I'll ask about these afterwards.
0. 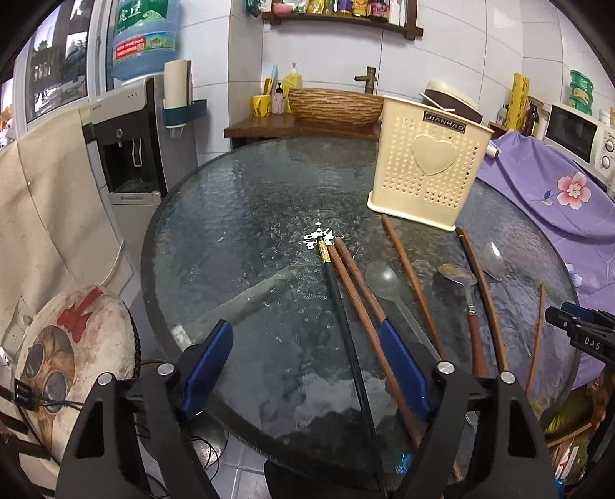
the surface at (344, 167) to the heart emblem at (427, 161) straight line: 22 centimeters
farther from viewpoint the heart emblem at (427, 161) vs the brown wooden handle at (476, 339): the heart emblem
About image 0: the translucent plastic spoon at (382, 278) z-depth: 20 centimeters
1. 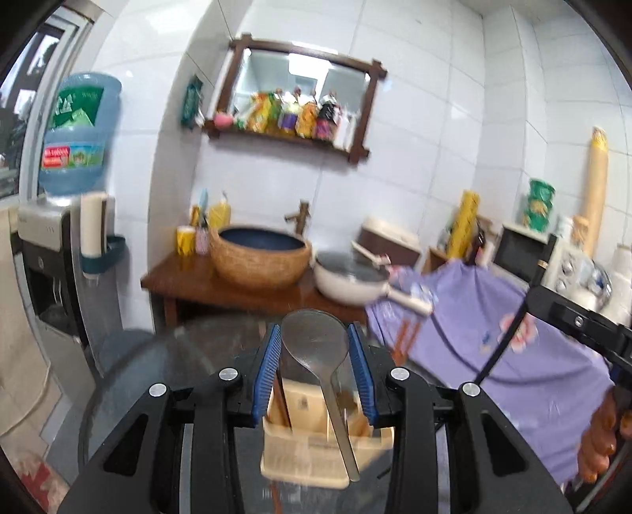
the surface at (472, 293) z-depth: 88 centimeters
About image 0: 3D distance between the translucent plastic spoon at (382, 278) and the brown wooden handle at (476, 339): 10 centimeters
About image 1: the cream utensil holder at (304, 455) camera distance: 22 centimeters
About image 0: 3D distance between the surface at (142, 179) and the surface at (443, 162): 91 centimeters
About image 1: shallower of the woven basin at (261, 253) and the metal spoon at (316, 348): the metal spoon
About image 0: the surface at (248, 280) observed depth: 21 centimeters
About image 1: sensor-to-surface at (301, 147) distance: 103 centimeters
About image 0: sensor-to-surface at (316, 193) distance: 34 centimeters
